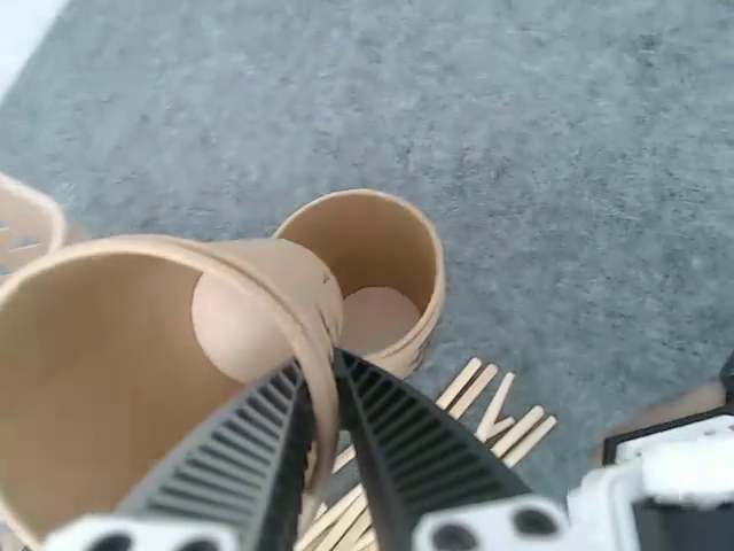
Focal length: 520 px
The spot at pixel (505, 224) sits 31.2 centimeters from the camera.
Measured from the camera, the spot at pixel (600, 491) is 10.7 centimeters away.
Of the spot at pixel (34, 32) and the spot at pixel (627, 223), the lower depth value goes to the spot at pixel (627, 223).
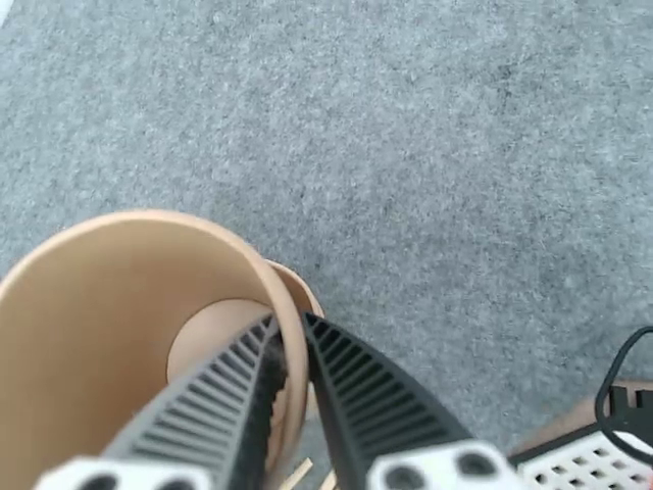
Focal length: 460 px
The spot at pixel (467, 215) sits 30.2 centimeters from the camera.
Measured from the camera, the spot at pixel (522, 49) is 34.0 centimeters away.
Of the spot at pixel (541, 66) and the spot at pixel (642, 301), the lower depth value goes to the spot at pixel (642, 301).
